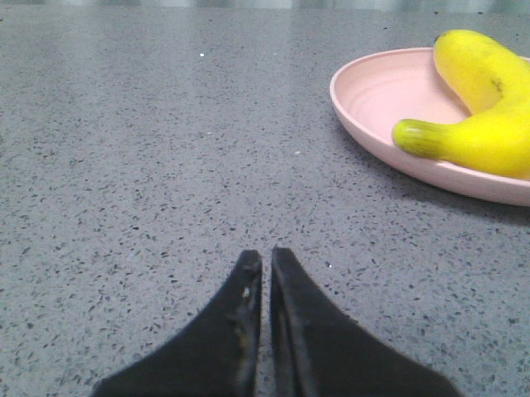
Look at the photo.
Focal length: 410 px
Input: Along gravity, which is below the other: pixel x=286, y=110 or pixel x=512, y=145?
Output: Pixel x=286, y=110.
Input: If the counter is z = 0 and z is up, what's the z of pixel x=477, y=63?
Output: Roughly 0.045 m.
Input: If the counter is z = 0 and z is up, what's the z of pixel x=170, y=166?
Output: Roughly 0.000 m.
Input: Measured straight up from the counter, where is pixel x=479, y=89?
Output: Roughly 0.033 m.
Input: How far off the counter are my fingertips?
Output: Roughly 0.038 m.
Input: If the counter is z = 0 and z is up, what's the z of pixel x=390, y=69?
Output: Roughly 0.019 m.
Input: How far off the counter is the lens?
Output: Roughly 0.131 m.
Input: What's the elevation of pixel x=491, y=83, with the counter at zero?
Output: Roughly 0.041 m.
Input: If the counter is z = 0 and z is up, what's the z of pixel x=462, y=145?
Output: Roughly 0.037 m.
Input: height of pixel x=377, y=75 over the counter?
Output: Roughly 0.017 m.
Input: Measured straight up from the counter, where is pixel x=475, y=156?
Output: Roughly 0.033 m.
